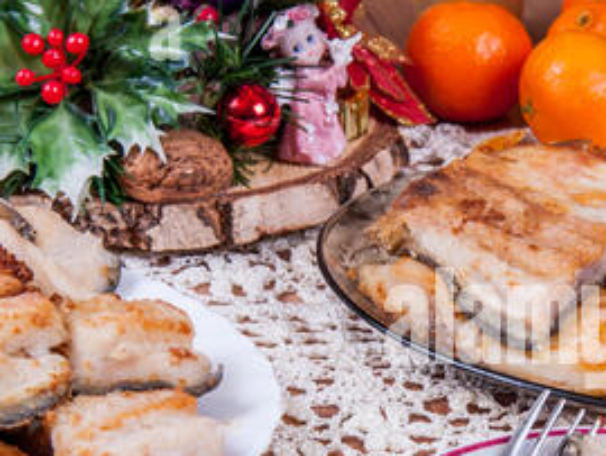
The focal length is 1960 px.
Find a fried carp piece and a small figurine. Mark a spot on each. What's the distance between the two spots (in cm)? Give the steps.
Fried carp piece: at (577, 349), depth ≈ 72.9 cm
Small figurine: at (310, 86), depth ≈ 93.2 cm
Offset in the image plane ≈ 17.3 cm
Depth offset = 93.2 - 72.9 = 20.3 cm
Total distance = √(offset in the image plane² + depth offset²) = √(17.3² + 20.3²) = 26.7 cm
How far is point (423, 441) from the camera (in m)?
0.756
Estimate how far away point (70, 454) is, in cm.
64.7
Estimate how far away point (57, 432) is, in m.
0.652
